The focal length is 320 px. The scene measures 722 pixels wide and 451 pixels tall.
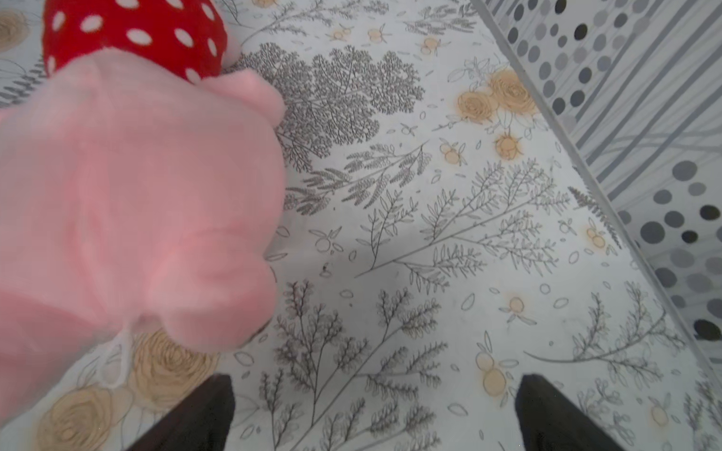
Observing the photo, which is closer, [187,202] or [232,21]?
[187,202]

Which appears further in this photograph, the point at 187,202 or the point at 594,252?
the point at 594,252

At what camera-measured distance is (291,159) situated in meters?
0.201

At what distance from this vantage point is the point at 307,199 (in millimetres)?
192

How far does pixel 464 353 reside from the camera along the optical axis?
0.169 m

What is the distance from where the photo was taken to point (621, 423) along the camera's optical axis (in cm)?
16.4

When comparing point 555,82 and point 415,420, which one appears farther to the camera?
point 555,82

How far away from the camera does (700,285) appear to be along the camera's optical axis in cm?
22.9

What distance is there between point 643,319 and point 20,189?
287 millimetres

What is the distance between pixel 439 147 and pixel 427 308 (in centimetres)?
10.4

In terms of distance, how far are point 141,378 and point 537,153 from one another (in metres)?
0.266

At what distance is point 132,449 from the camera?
0.069 meters

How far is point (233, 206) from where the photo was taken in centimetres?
11.2

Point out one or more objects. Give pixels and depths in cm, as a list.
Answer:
- red white-spotted cap (132, 16): 13.7 cm

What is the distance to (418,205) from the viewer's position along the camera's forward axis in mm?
199

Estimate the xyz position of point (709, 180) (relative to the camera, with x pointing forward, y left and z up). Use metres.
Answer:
(0.210, -0.244, 0.030)

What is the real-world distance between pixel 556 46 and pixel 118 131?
1.159 ft

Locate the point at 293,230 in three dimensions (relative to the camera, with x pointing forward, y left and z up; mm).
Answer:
(184, 38, -2)
